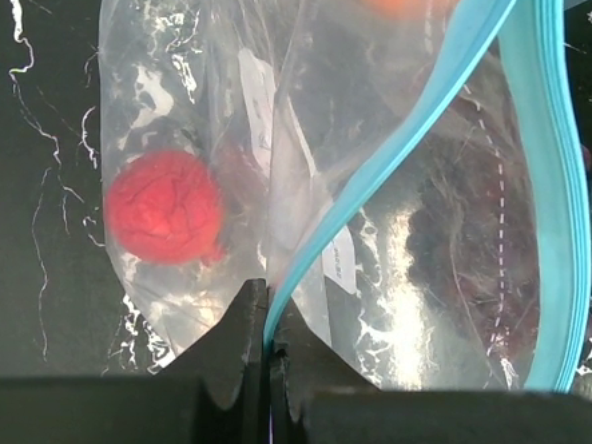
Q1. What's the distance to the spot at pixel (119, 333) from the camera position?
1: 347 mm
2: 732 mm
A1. 1

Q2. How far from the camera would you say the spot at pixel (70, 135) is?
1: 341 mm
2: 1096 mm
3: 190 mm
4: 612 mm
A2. 1

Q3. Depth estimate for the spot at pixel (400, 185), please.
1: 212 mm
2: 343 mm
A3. 2

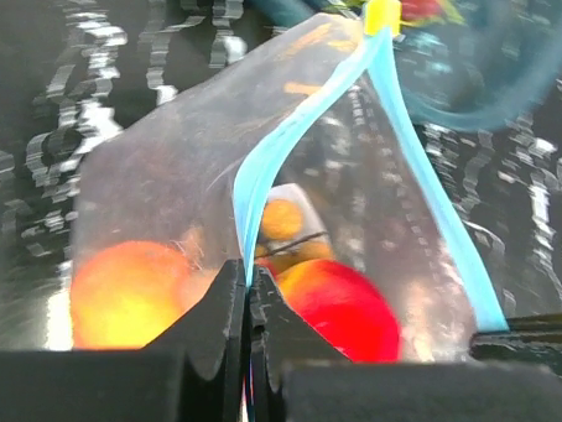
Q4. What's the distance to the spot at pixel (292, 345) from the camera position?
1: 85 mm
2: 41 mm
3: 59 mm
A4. 1

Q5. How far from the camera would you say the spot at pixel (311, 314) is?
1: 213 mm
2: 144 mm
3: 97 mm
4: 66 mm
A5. 1

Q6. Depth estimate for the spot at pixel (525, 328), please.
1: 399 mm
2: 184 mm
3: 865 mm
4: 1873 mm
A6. 2

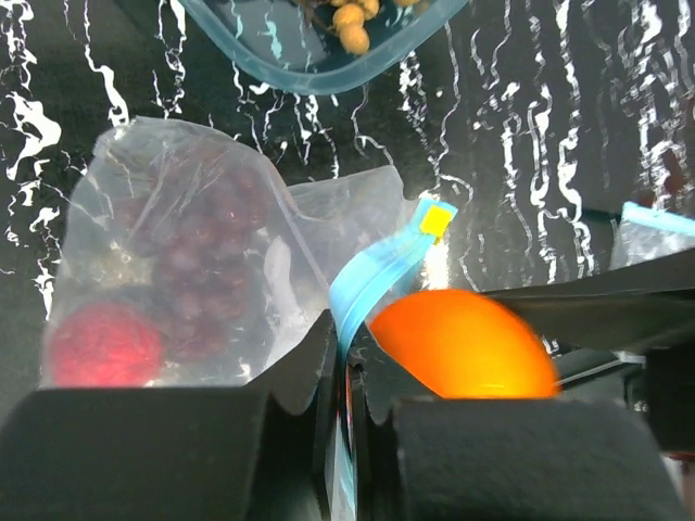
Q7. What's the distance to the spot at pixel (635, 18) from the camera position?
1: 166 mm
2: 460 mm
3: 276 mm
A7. 2

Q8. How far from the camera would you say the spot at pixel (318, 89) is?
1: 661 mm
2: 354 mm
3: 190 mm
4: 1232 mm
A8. 2

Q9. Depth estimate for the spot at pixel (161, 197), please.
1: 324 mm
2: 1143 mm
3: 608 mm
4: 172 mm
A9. 1

